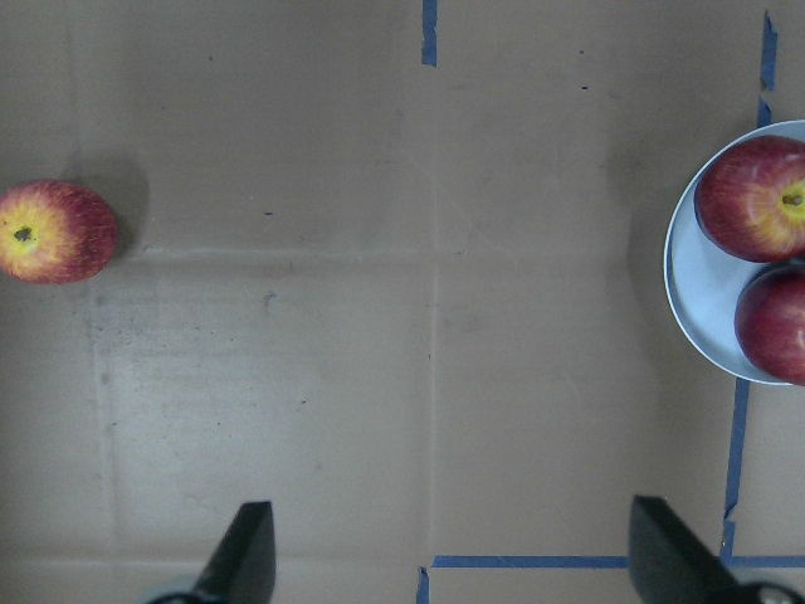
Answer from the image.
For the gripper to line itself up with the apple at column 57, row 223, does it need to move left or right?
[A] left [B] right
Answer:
[A]
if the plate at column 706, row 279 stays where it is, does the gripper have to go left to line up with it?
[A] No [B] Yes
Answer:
[A]
